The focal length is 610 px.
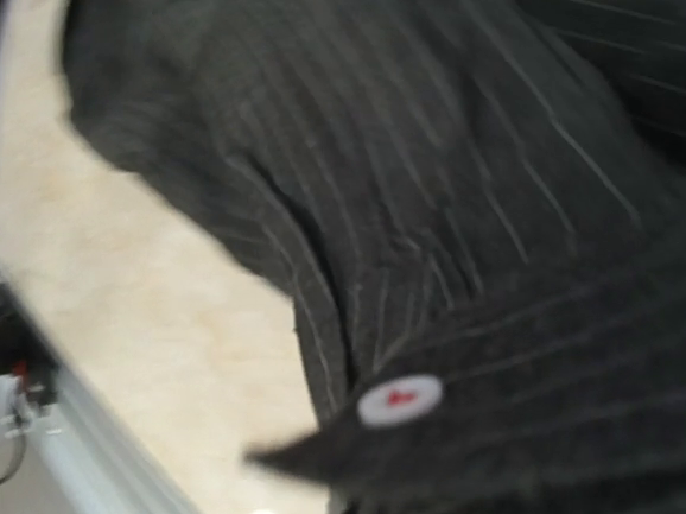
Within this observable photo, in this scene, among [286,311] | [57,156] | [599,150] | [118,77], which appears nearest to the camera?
[599,150]

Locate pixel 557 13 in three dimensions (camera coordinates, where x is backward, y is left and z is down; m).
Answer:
(-0.190, -0.073, -0.082)

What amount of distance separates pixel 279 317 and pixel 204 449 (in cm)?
11.7

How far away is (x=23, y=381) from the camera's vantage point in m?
0.578

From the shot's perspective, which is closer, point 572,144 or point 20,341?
point 572,144

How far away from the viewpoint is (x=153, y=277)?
39.0 cm

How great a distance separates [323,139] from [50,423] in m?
0.457

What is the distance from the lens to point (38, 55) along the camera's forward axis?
0.545 m

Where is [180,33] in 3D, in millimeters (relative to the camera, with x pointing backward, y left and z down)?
(-340, 96, -132)

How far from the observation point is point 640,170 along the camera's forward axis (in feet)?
0.567

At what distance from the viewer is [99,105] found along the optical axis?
415mm

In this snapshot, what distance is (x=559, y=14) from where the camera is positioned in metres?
0.190

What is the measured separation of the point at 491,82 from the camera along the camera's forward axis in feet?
0.678

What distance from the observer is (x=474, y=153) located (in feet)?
0.693

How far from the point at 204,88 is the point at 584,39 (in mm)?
211

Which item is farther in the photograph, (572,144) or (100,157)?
(100,157)

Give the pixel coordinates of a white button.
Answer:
(401, 400)

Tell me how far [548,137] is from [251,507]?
0.846ft
